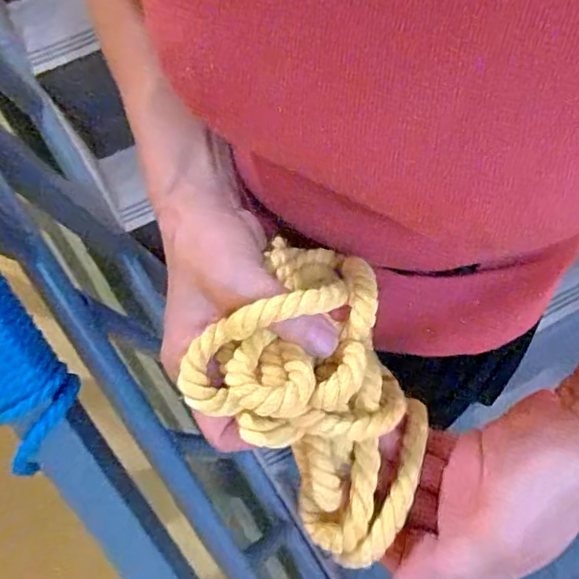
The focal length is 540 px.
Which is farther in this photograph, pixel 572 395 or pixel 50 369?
pixel 50 369

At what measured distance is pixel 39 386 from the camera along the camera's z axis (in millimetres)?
454

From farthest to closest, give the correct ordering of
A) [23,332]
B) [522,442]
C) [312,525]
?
1. [23,332]
2. [312,525]
3. [522,442]

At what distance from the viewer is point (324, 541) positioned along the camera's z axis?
0.278 meters

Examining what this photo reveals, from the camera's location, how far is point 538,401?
0.268 meters

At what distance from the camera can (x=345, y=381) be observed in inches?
9.73

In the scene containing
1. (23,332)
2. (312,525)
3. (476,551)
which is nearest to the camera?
(476,551)

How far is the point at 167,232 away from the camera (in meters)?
0.298

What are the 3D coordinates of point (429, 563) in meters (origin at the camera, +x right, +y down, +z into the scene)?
(0.063, 0.120, 0.242)

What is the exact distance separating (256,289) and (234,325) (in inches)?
0.84

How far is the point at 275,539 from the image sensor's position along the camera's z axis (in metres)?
1.081

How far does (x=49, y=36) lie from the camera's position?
3.321ft

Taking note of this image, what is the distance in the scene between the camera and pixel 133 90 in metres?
0.323

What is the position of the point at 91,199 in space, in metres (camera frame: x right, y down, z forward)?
(-0.354, -0.170, 1.040)

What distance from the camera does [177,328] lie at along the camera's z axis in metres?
0.283

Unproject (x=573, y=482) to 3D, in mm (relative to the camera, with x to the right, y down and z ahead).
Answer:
(124, 84, 226)

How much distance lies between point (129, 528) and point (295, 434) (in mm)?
358

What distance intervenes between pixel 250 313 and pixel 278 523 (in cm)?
94.8

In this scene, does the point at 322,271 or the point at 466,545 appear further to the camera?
the point at 322,271

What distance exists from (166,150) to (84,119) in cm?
88.1

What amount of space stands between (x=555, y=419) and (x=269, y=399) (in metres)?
0.135

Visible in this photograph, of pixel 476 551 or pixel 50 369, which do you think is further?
pixel 50 369

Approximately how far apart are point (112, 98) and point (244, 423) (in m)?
1.025
